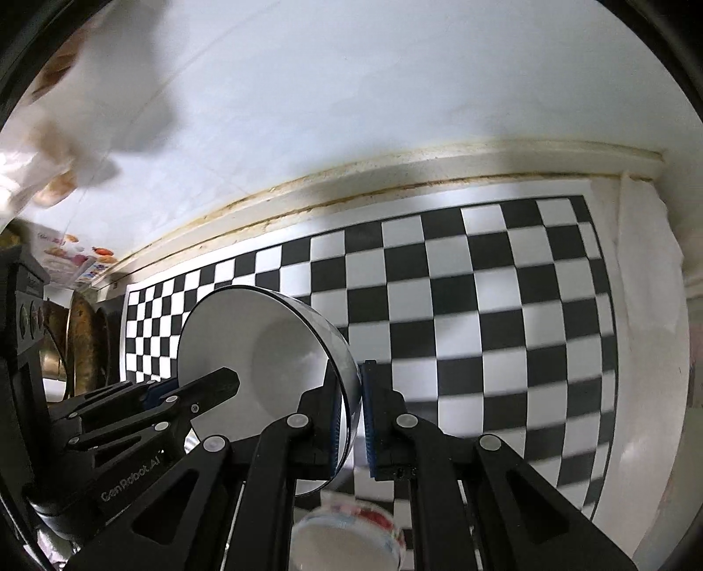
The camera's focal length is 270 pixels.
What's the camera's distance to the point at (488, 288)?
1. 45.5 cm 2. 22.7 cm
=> 2. 22.7 cm
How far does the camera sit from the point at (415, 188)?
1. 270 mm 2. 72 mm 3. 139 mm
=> 1. 270 mm
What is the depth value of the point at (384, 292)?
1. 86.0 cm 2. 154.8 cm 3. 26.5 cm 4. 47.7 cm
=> 3. 26.5 cm
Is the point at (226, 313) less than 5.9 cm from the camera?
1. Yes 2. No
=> 2. No
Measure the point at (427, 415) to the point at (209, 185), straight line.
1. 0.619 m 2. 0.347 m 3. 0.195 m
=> 2. 0.347 m
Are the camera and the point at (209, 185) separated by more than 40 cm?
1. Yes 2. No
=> 2. No
